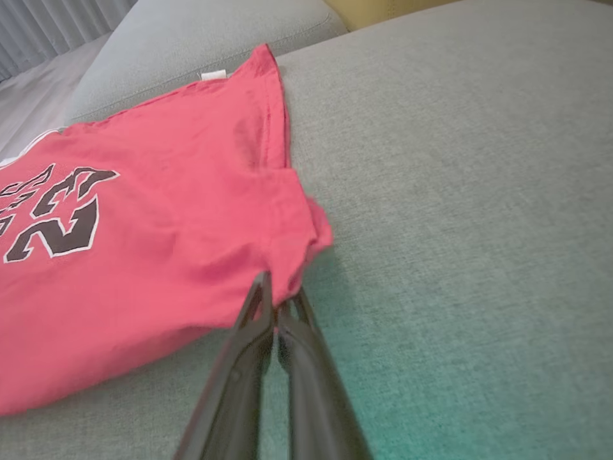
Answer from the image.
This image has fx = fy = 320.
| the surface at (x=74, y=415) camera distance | 12 centimeters |
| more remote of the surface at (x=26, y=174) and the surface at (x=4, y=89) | the surface at (x=4, y=89) |
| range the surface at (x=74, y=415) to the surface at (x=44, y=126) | 206 centimeters |
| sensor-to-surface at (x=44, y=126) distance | 158 centimeters |
